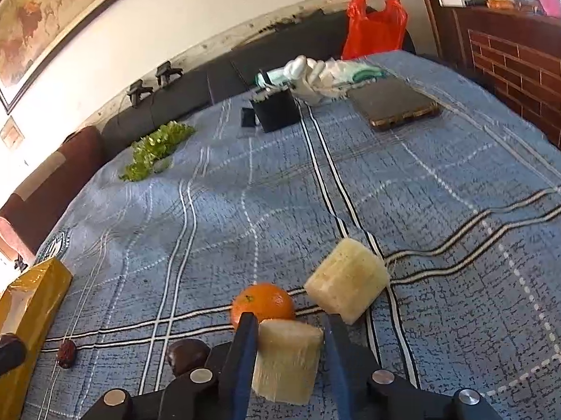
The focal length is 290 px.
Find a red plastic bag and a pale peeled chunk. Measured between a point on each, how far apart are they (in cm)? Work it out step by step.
Red plastic bag: at (379, 30), depth: about 81.4 cm
Pale peeled chunk: at (351, 277), depth: about 13.1 cm
Offset across the image: about 87.3 cm
Depth offset = 81.4 - 13.1 = 68.3 cm
Distance = sqrt(offset across the image^2 + depth offset^2) = sqrt(87.3^2 + 68.3^2) = 110.8 cm
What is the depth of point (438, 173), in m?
0.186
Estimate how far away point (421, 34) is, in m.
1.125
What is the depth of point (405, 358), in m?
0.115
